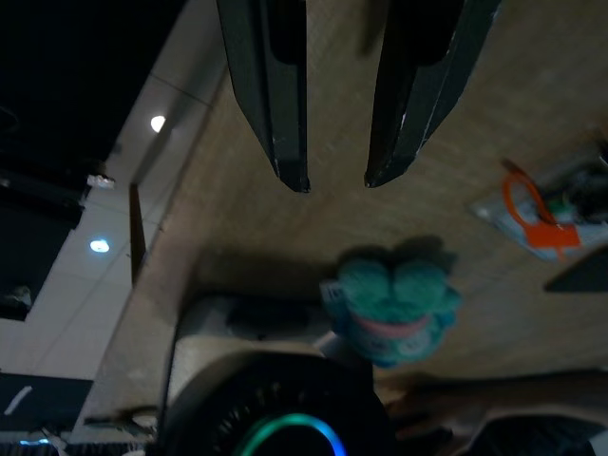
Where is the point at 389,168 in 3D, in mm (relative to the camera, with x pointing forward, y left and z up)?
(98, -22, 17)

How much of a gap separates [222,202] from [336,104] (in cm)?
8.0

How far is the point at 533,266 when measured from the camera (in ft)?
0.910

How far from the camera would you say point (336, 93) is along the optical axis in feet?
0.484

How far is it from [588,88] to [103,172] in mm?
1293

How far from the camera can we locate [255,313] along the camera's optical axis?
0.270 m

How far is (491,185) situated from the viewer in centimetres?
19.7

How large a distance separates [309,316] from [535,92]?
0.643 feet

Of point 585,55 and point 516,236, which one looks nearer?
point 585,55

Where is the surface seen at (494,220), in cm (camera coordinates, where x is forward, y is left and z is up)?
(22.3, -11.1, 0.8)

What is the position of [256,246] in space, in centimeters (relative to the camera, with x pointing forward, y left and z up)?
(23.2, 2.9, -0.7)

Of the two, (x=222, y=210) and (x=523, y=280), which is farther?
(x=523, y=280)

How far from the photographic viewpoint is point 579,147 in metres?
0.179

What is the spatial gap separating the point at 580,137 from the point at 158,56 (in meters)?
0.957

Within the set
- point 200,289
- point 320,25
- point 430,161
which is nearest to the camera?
point 320,25

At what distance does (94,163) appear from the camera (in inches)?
45.53

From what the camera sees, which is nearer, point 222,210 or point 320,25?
point 320,25

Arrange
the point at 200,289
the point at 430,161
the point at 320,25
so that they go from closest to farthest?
1. the point at 320,25
2. the point at 430,161
3. the point at 200,289

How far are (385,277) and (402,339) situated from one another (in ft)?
0.170

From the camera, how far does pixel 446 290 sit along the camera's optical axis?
249 mm

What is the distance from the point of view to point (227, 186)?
188 mm

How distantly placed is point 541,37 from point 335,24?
0.076 m

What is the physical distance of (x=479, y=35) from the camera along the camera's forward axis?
65mm
